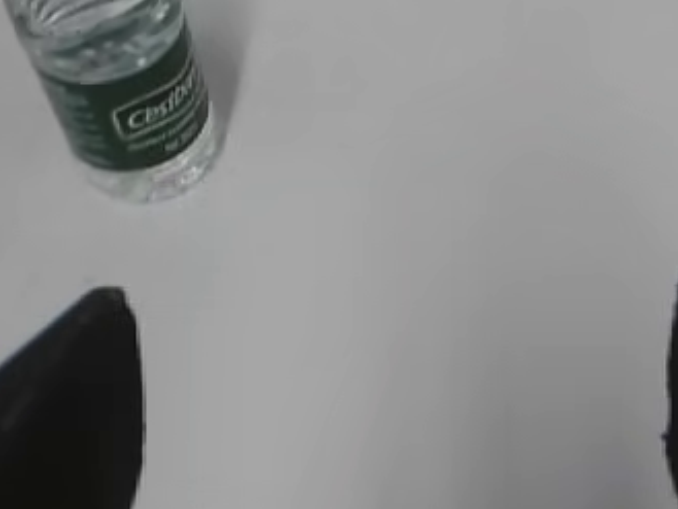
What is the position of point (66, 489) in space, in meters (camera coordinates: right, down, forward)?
(-0.025, 0.022, 0.102)

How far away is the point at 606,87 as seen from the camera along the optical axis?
1.468 ft

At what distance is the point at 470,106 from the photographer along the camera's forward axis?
447 mm

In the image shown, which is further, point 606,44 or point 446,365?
point 606,44

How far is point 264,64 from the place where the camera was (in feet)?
1.542

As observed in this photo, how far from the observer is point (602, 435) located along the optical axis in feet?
1.196

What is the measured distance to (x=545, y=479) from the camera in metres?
0.359

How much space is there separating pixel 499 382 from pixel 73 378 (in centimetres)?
29.1

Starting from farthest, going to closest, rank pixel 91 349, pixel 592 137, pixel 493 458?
pixel 592 137 > pixel 493 458 > pixel 91 349

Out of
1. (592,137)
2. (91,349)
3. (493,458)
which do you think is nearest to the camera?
(91,349)

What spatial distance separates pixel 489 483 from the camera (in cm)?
36.0

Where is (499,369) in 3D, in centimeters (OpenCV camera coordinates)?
(6.0, 4.3, 38.1)

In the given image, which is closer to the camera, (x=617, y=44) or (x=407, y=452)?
(x=407, y=452)

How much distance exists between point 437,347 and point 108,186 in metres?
0.149

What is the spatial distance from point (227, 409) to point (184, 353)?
29 mm

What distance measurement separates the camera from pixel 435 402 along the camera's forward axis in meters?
0.376

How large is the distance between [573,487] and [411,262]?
0.106m

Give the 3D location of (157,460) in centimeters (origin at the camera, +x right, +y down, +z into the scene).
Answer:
(-6.3, 7.1, 37.4)

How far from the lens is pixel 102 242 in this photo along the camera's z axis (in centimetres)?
42.5

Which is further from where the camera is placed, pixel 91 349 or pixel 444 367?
pixel 444 367

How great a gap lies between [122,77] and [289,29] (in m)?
0.137

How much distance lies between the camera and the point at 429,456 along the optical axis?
1.201 feet

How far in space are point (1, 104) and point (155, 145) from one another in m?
0.111
